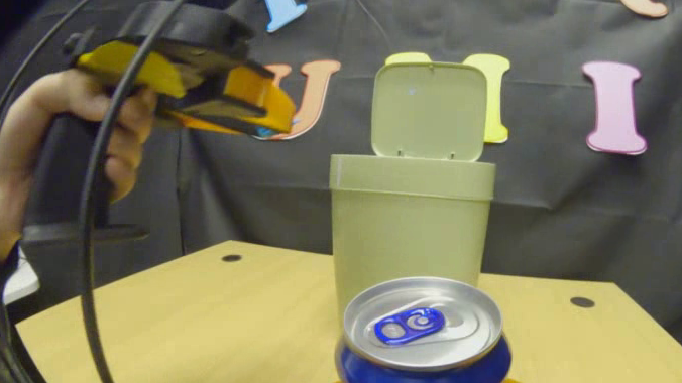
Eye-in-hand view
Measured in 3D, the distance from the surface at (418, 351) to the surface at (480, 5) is 106cm.
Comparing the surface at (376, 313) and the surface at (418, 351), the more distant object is the surface at (376, 313).
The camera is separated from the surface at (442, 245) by 35cm.
